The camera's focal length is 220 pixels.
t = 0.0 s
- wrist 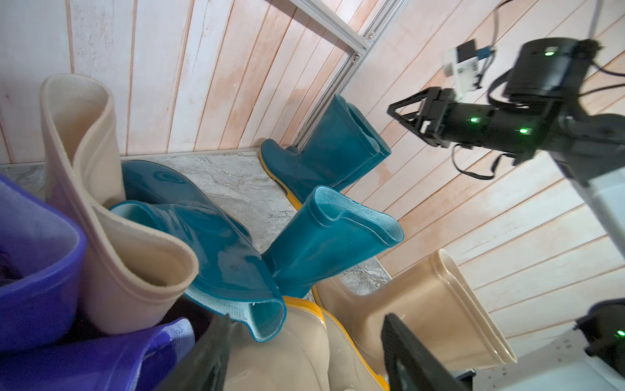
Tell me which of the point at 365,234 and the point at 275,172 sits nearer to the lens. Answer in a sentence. Between the point at 275,172 and the point at 365,234, the nearer to the camera turns out to be the point at 365,234.
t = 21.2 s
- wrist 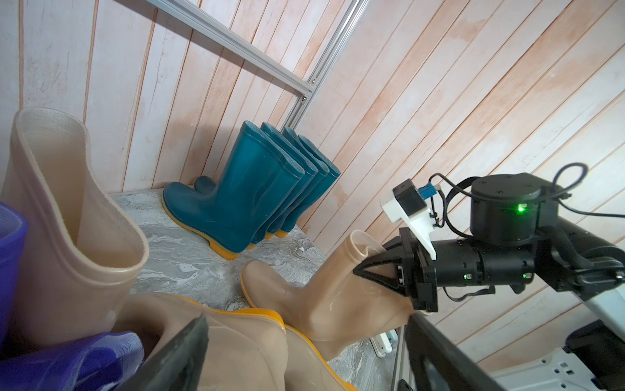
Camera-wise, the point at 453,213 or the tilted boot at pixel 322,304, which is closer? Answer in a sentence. Between the tilted boot at pixel 322,304 and the point at 453,213, the nearer to the camera turns out to be the tilted boot at pixel 322,304.
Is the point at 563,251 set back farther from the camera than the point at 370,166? No.
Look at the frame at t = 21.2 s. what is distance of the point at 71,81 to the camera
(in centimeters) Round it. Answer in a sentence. The point at 71,81 lies at roughly 34 cm from the camera.
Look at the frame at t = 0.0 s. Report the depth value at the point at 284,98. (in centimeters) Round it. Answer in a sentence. Looking through the camera, the point at 284,98 is about 62 cm away.
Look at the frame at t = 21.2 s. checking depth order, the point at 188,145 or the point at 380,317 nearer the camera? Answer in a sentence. In the comparison between the point at 188,145 and the point at 380,317, the closer to the camera is the point at 380,317.
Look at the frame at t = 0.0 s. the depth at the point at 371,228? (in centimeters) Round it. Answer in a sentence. The range from the camera to the point at 371,228 is 24 cm.
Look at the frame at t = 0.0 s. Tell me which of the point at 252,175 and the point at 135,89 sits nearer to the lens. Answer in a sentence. Out of the point at 252,175 and the point at 135,89, closest to the camera is the point at 135,89.
